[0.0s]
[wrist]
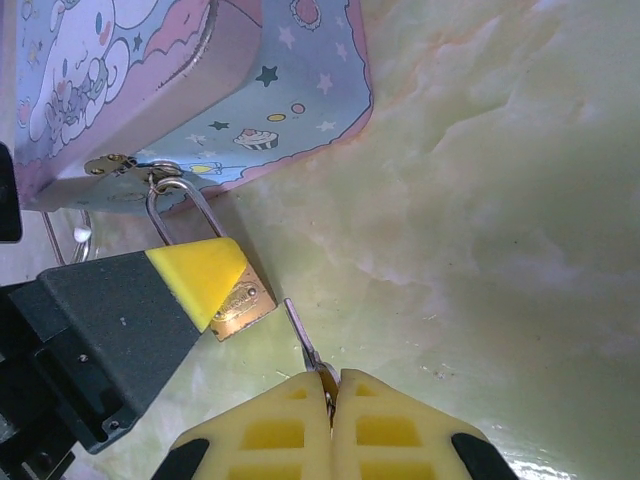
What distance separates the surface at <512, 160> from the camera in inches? The surface at <512, 160> sits about 4.6 in away.
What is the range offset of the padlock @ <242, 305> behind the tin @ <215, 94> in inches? 2.2 in.
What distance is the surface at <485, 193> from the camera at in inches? Approximately 4.8 in.
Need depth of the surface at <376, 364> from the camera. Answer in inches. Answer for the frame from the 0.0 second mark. About 5.6 in from the camera.
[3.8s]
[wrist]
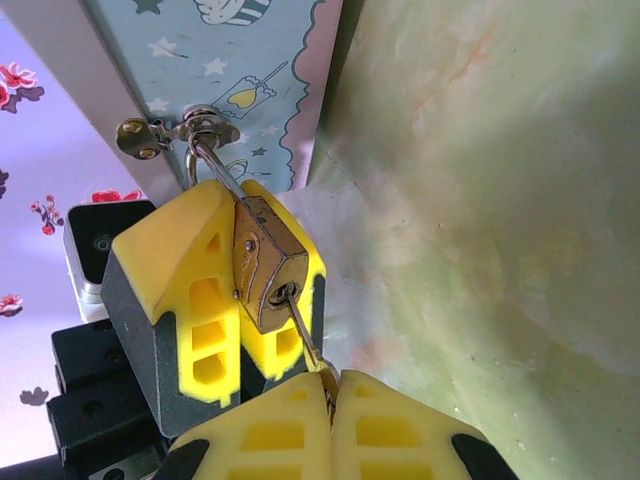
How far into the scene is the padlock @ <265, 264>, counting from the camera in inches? Somewhere near 3.9 in.
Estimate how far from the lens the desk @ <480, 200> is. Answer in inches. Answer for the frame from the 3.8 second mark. Estimated at 3.2 in.
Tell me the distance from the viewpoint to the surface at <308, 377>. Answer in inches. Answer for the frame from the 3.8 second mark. Around 3.4 in.
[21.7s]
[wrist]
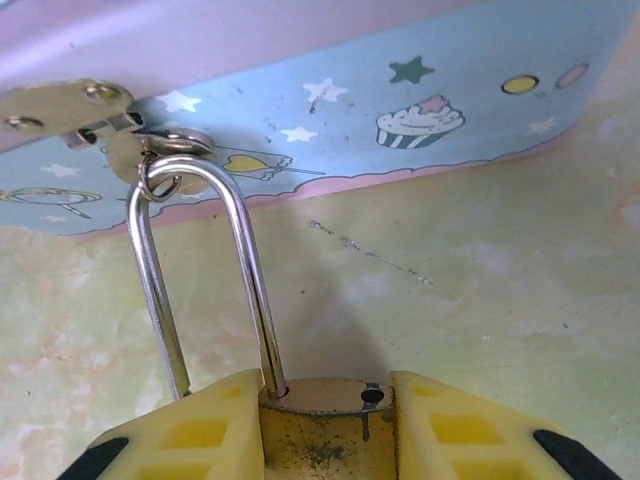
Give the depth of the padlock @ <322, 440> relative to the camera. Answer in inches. That's 2.9 in.
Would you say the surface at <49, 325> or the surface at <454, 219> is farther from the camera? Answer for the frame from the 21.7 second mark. The surface at <49, 325>.
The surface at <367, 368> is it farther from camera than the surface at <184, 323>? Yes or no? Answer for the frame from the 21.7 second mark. No.
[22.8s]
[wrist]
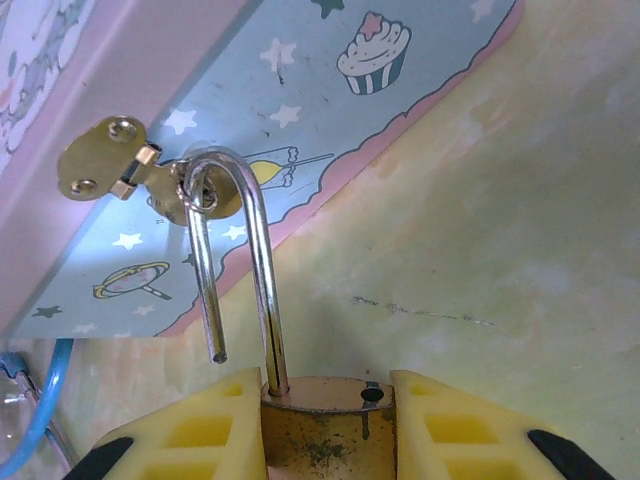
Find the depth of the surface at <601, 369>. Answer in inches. I'd say 2.9 in.
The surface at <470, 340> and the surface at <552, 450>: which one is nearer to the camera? The surface at <552, 450> is the nearer one.
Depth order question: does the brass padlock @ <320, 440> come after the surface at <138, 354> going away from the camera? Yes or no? No.
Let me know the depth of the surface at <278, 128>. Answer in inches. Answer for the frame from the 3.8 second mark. That's 5.9 in.
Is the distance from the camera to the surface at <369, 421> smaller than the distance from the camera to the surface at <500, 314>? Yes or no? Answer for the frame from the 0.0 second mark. Yes.
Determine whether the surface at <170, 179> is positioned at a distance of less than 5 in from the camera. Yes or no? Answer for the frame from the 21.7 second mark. Yes.
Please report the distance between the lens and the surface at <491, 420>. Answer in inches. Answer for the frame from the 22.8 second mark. Roughly 2.6 in.
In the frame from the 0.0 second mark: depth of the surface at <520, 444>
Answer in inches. It's about 4.4 in away.
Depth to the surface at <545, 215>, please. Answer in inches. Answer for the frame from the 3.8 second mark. Somewhere near 2.6 in.
